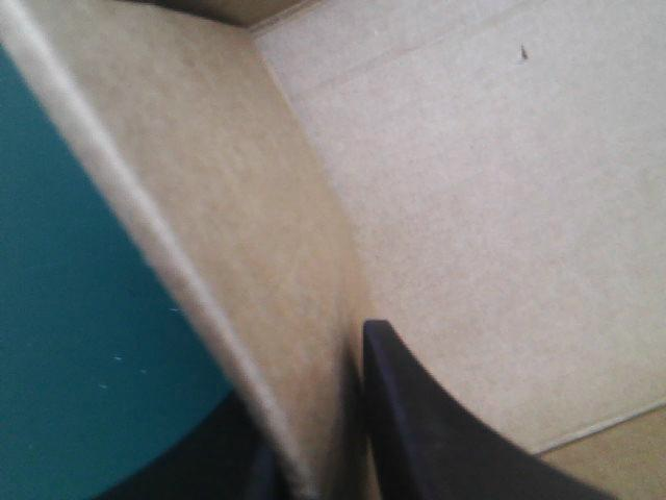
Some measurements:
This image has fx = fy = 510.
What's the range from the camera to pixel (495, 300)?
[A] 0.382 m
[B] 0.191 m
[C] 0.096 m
[B] 0.191 m
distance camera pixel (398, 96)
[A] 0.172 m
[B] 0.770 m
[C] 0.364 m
[A] 0.172 m
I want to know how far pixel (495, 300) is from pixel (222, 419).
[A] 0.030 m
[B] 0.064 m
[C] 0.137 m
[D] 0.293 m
[C] 0.137 m
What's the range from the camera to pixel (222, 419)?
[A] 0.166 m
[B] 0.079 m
[B] 0.079 m
